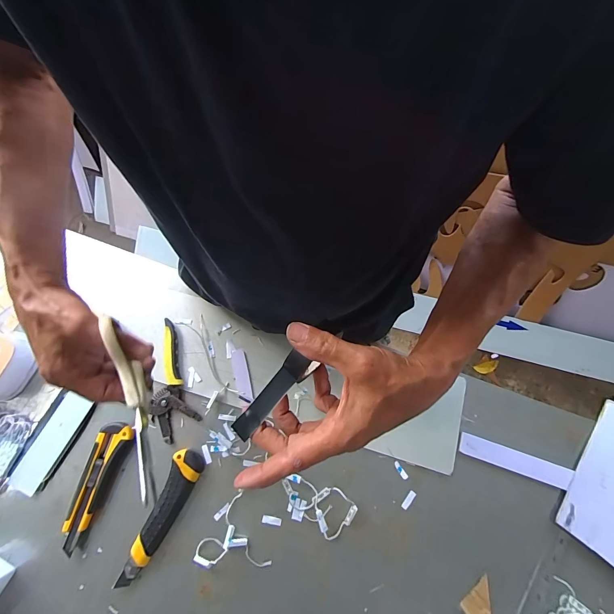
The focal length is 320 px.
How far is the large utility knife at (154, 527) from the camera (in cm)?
41.7
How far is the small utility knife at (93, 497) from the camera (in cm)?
42.7
